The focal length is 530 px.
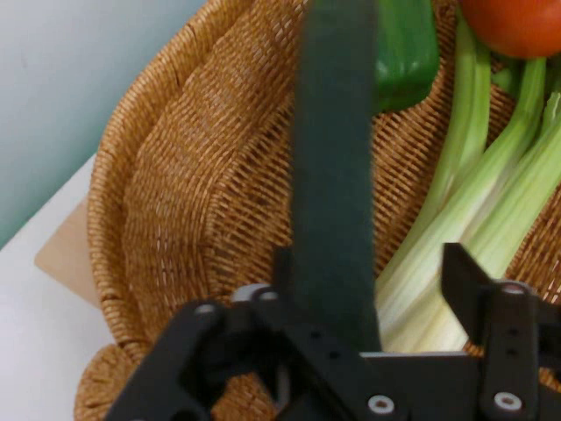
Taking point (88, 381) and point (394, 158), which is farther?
point (394, 158)

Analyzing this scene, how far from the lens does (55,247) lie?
31.8 cm

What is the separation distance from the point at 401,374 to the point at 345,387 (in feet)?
0.065

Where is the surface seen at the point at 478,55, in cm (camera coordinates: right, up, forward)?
(12.5, 9.8, 34.1)

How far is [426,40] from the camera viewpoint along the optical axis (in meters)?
0.301

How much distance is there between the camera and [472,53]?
1.119 ft

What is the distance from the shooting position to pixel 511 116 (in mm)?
348

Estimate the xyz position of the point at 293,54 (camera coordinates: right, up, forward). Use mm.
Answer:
(8, 102, 349)

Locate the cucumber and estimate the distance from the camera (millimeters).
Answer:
[333, 132], 186 millimeters

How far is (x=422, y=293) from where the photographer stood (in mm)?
254

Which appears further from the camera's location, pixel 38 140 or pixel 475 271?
pixel 38 140

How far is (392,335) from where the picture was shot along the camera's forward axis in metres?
0.242

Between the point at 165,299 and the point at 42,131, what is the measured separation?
9.85 inches

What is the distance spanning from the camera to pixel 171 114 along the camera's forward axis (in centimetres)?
29.6

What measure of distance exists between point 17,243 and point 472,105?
0.287 metres

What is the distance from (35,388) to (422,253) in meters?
0.219

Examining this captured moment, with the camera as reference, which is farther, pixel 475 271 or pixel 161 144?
pixel 161 144

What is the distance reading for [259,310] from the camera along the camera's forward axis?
13.7 cm
